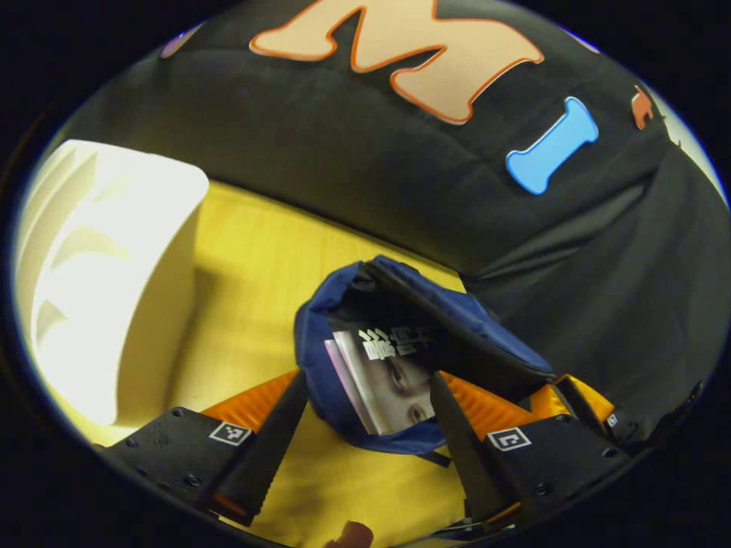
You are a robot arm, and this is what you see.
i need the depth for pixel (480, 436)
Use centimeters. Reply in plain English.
Relative to the camera, pixel (480, 436) sits at a depth of 7.2 centimeters.
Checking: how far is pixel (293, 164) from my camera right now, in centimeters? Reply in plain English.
Relative to the camera, pixel (293, 164) sits at a depth of 38.2 centimeters.
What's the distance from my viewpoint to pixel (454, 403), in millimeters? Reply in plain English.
Relative to the camera, pixel (454, 403) sits at a depth of 103 millimeters.
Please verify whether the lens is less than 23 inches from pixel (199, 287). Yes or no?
yes
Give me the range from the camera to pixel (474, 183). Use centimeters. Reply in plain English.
Pixel (474, 183) appears at a camera distance of 41.7 centimeters.
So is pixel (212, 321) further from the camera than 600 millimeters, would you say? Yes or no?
no
